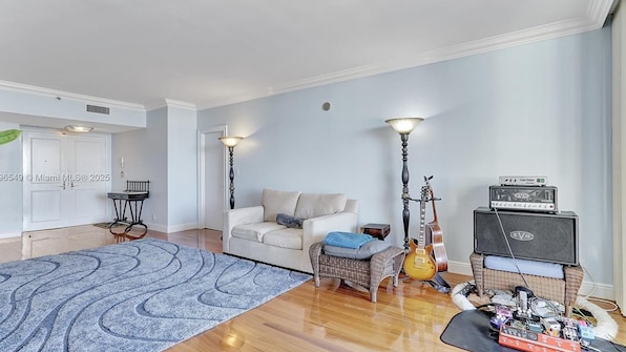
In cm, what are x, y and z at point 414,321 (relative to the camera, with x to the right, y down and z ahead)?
(75, 107, 237)

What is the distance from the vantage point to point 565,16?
2778mm

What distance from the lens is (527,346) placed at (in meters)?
1.94

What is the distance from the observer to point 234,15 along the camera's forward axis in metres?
2.73

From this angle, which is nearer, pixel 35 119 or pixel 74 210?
pixel 35 119

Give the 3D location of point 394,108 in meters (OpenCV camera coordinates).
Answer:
(0.98, -0.81, 3.88)

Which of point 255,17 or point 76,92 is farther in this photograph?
point 76,92

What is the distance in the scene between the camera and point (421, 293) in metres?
2.91

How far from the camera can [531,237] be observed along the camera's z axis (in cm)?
257

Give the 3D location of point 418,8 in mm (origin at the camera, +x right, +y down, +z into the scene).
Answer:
(868, -1375, 2650)

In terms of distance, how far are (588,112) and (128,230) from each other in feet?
23.0

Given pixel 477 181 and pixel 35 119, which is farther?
pixel 35 119

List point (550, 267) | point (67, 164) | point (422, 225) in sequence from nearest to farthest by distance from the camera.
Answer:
1. point (550, 267)
2. point (422, 225)
3. point (67, 164)

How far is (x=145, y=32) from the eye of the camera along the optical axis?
3.01 metres

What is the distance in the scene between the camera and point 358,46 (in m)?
3.42

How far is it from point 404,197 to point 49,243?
553cm

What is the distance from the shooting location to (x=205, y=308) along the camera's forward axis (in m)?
2.56

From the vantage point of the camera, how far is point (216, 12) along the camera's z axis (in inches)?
105

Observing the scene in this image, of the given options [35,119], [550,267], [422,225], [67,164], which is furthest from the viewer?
[67,164]

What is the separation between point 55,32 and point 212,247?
307 centimetres

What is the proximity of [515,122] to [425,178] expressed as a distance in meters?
0.99

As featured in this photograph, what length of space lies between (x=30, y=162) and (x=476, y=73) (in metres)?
7.93

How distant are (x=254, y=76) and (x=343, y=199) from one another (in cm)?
209
